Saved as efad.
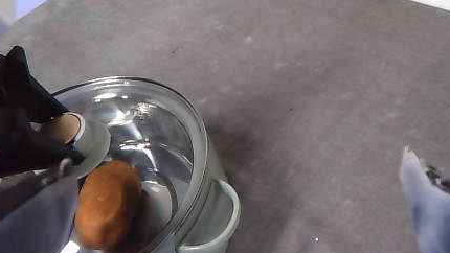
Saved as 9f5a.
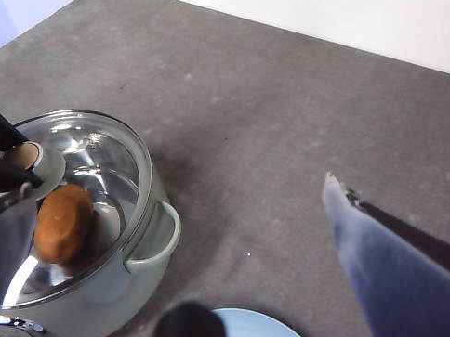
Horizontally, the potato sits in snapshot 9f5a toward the left.
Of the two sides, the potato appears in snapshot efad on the left.
